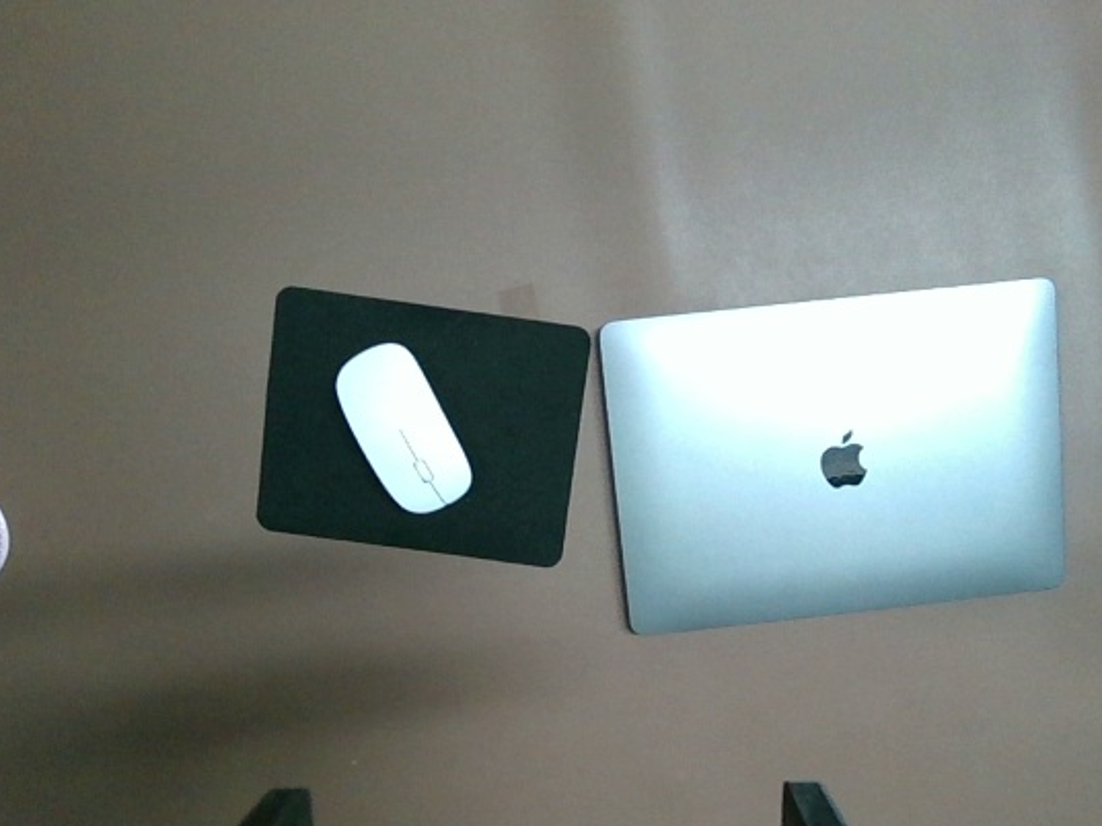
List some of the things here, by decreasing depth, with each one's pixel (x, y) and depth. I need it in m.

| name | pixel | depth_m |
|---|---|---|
| silver laptop | [825, 457] | 0.532 |
| black mouse pad | [510, 389] | 0.525 |
| white computer mouse | [391, 409] | 0.508 |

